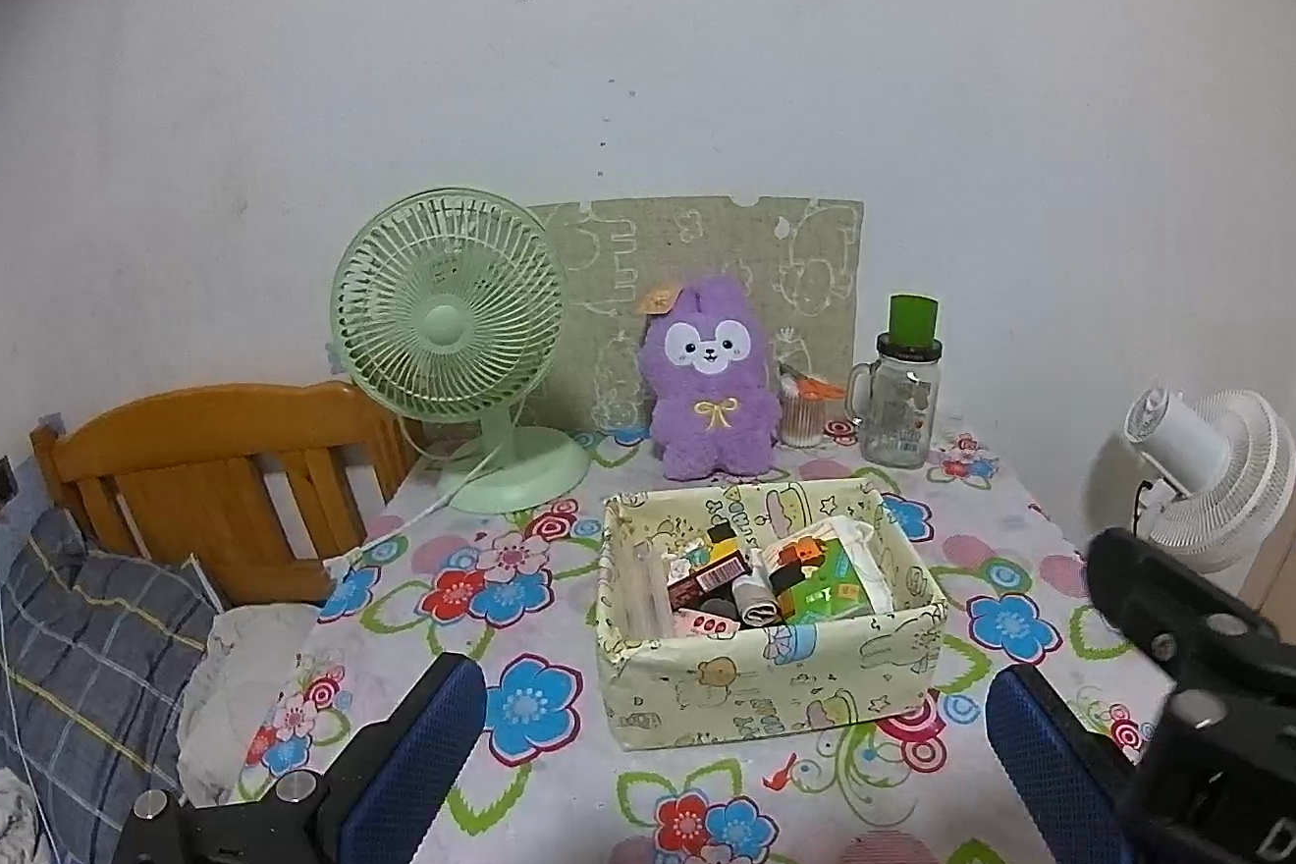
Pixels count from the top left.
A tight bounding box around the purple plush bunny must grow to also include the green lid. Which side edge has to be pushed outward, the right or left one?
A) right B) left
A
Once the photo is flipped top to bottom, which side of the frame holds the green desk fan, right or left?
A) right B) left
B
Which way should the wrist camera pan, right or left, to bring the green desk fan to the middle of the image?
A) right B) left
B
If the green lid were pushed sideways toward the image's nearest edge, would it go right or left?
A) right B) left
A
